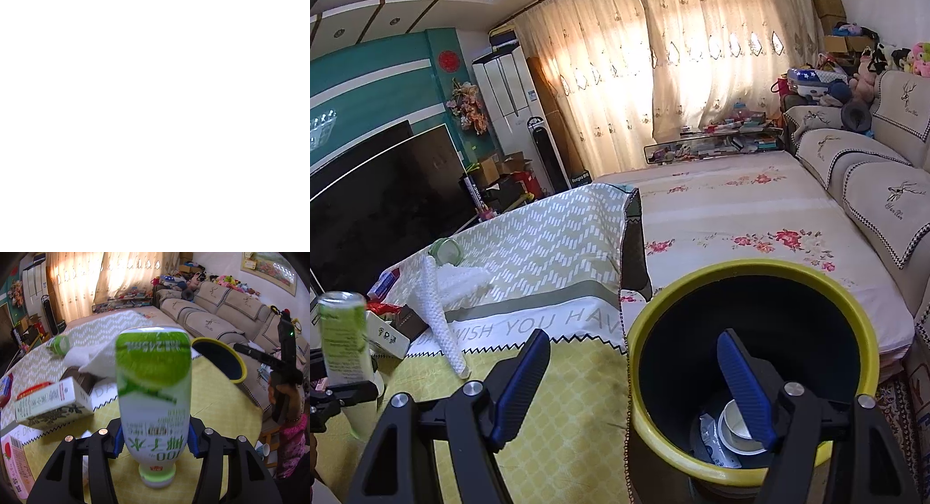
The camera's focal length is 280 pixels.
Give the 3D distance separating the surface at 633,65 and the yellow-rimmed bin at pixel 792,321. 2704 mm
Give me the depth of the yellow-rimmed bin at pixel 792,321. 256 mm
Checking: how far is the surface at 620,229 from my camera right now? 415 mm
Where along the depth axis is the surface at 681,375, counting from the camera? 304 mm
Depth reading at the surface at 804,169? 1513 mm
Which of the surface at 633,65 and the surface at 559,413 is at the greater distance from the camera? the surface at 633,65
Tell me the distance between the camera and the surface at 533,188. 2363 mm
